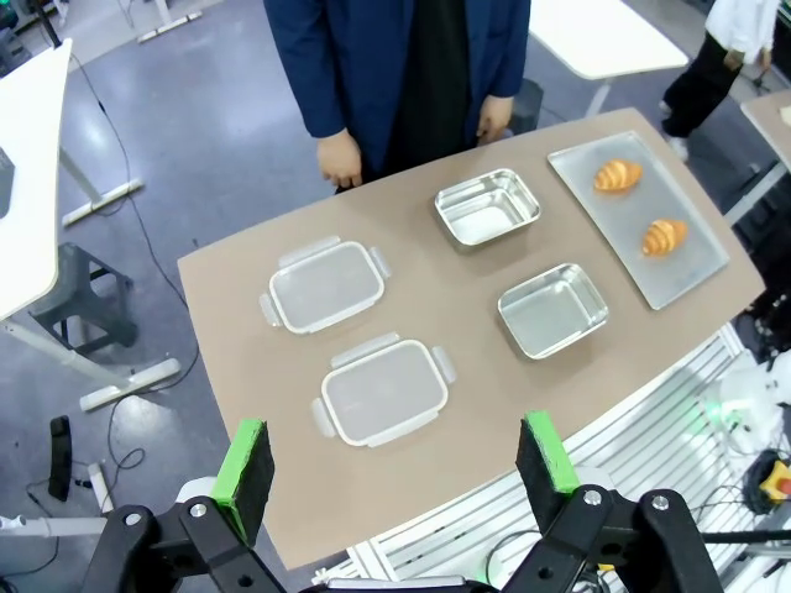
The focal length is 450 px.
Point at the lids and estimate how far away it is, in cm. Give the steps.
Location: (324, 284)
Opposite edges: (273, 306), (376, 261)
Apparent size = sqrt((376 - 273)**2 + (306 - 261)**2) = 112 px
Real size ~ 19.9 cm
Distance = focal length * real size / apparent size = 450 * 19.9 / 112 = 80.0 cm
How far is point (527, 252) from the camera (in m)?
0.827
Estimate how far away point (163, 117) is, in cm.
213.2
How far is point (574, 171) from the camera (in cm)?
91.5
